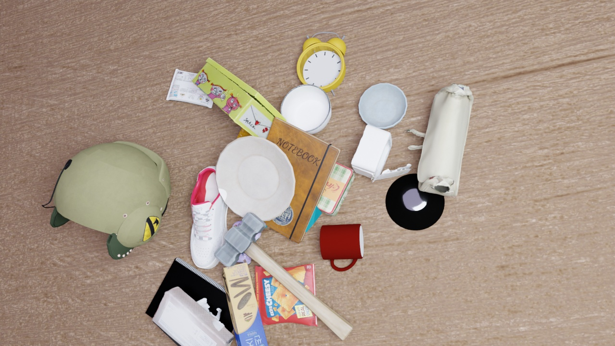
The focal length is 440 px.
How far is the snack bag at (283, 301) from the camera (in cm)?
95.6
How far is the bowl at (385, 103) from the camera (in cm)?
99.0
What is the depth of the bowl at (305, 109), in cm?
101.8
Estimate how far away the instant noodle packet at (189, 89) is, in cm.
113.1
